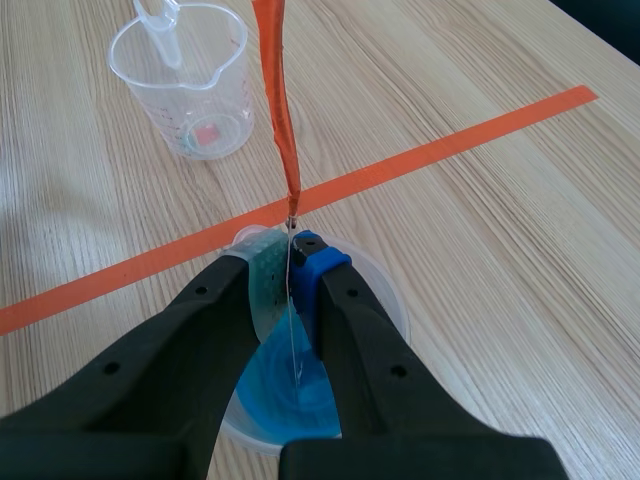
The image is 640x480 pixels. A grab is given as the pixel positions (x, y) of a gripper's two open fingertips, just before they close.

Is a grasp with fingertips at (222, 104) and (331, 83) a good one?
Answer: Yes

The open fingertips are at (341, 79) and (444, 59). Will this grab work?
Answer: No

